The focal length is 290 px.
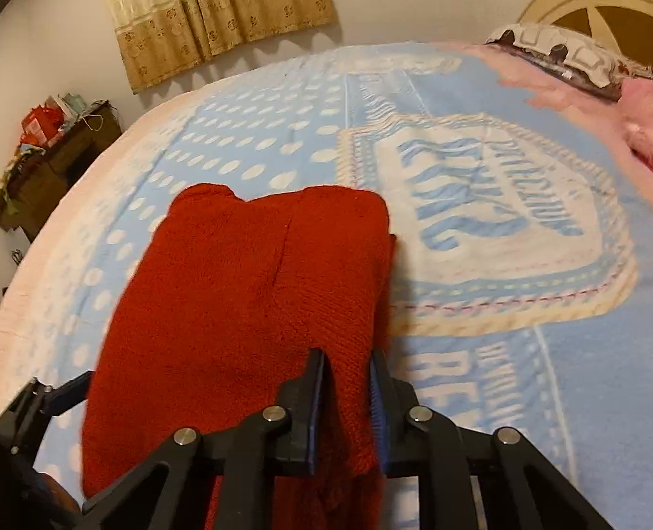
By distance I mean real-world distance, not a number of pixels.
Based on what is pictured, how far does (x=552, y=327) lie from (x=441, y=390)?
0.09 m

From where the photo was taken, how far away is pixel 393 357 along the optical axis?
0.17 m

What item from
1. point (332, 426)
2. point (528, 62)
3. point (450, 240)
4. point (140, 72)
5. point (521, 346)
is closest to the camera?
point (332, 426)

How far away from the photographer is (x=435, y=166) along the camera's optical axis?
27.0 centimetres

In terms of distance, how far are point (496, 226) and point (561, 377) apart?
0.13m

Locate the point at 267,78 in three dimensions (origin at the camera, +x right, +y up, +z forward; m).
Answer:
(-0.187, 0.571, 0.747)

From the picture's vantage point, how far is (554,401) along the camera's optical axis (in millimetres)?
112

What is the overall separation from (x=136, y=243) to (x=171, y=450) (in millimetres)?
336

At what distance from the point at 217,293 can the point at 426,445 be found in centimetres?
14.1

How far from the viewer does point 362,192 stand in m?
0.20

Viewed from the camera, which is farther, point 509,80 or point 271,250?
point 509,80

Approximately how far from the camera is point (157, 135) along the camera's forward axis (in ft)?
2.06

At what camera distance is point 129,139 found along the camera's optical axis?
765 millimetres

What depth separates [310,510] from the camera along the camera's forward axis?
0.257ft

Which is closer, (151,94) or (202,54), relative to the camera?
(202,54)

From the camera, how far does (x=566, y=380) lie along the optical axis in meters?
0.12

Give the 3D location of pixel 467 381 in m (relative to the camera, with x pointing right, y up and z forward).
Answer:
(0.080, -0.066, 0.143)

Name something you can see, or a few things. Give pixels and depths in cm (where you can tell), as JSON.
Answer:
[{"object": "cluttered wooden table", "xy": [51, 154]}, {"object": "white printed emblem", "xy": [487, 235], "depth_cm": 20.4}]
